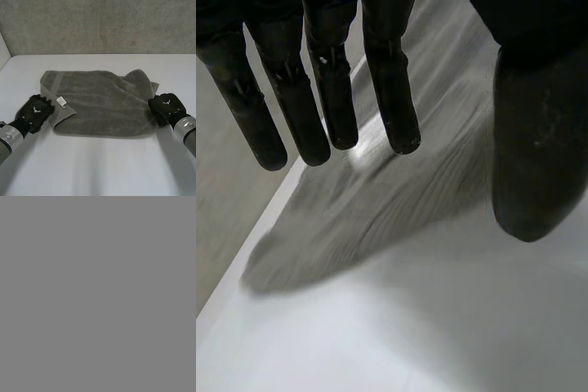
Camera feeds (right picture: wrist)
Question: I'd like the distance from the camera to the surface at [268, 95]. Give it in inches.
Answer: ~25.3 in

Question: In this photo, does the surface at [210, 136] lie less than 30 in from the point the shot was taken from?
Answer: yes

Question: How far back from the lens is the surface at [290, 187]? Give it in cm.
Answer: ~59.0 cm

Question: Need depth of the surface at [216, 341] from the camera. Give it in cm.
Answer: ~40.0 cm

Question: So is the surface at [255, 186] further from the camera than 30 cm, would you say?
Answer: yes

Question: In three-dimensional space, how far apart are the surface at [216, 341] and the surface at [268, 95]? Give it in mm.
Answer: ~461 mm

